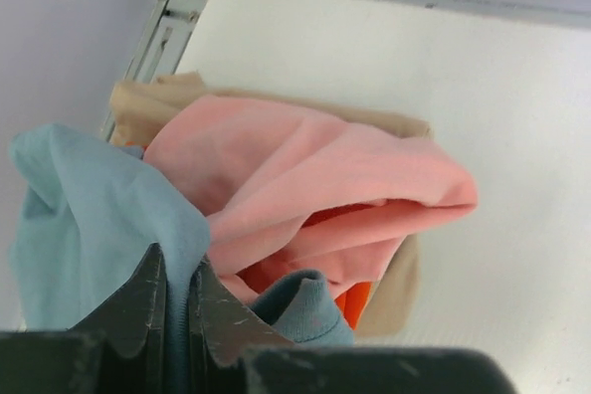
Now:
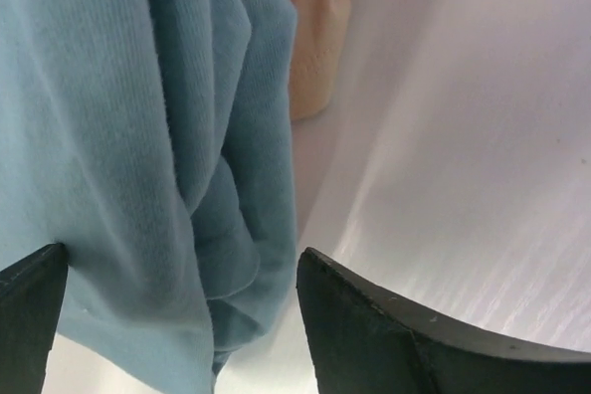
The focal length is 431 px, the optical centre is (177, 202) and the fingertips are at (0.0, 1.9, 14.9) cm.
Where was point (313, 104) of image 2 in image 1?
[396, 327]
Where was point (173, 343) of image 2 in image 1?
out of view
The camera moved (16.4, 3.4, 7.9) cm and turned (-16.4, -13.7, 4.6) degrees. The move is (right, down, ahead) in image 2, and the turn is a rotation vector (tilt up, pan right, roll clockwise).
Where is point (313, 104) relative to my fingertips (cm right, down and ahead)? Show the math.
In image 1: (396, 327)
Lens distortion: small
Without the rotation = (396, 327) rotated by (16.4, 13.7, -4.6) degrees = (541, 185)
Disparity in x = 541 − 313 = 228 px
Pixels from centre = 541 − 177 = 364 px
Depth = (focal length × move right − pixels from centre × move ahead) / disparity = (431 × 16.4 − 364 × 7.9) / 228 = (7068.4 − 2875.6) / 228 = 4192.8 / 228 = 18.4 cm
Right of the camera = (x − centre x) × depth / focal length = (313 − 177) × 18.4 / 431 = 5.8 cm
Down from the camera = (y − centre y) × depth / focal length = (104 − 202) × 18.4 / 431 = -4.2 cm
Offset = (right, down, depth) − fingertips = (5.8, -4.2, 18.4) − (0.0, 1.9, 14.9) = (5.8, -6.1, 3.5) cm
Would closing now pinch that exact spot? no
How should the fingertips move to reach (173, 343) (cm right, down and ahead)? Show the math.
In image 1: out of view, so can't triangulate
Depth ≈ 16.4 cm
Right of the camera = (x − centre x) × depth / focal length = (173 − 177) × 16.4 / 431 = -0.2 cm
Down from the camera = (y − centre y) × depth / focal length = (343 − 202) × 16.4 / 431 = 5.4 cm
Offset = (right, down, depth) − fingertips = (-0.2, 5.4, 16.4) − (0.0, 1.9, 14.9) = (-0.2, 3.5, 1.5) cm
Would closing now pinch that exact spot? no
